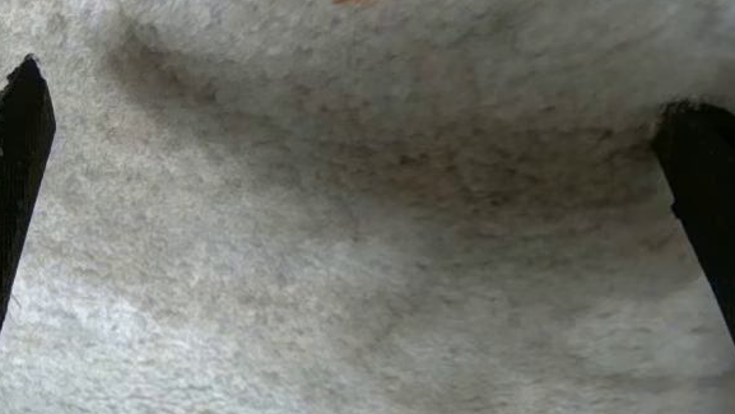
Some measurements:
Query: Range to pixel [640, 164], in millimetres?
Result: 147 mm
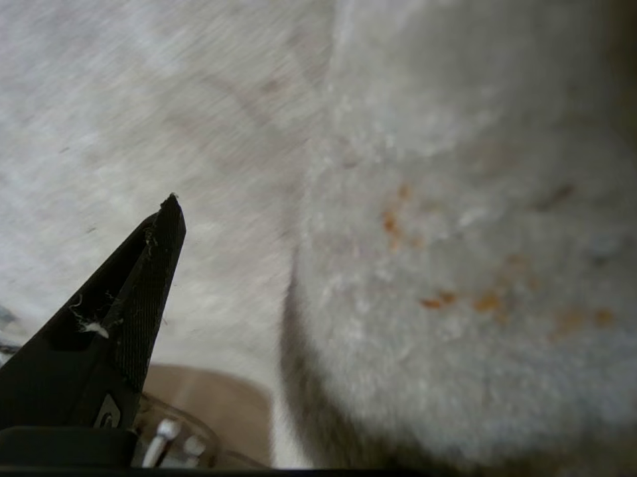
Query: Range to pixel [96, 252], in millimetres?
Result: 355 mm
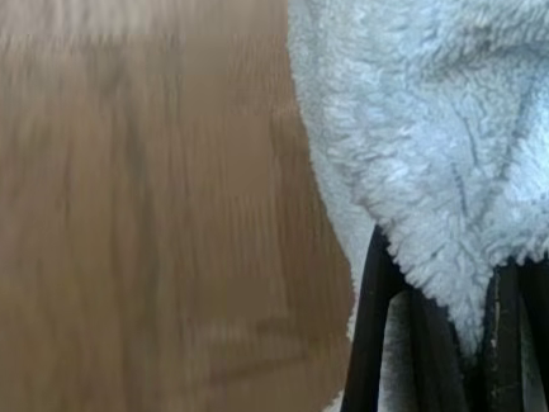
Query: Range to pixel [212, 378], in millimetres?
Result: 470 mm
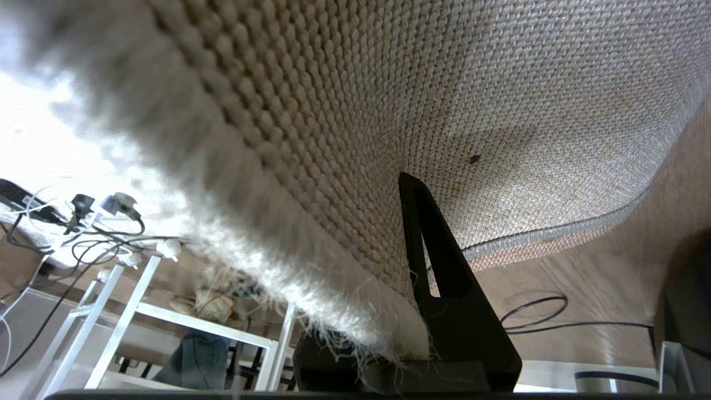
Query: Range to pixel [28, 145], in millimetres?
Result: 535 mm
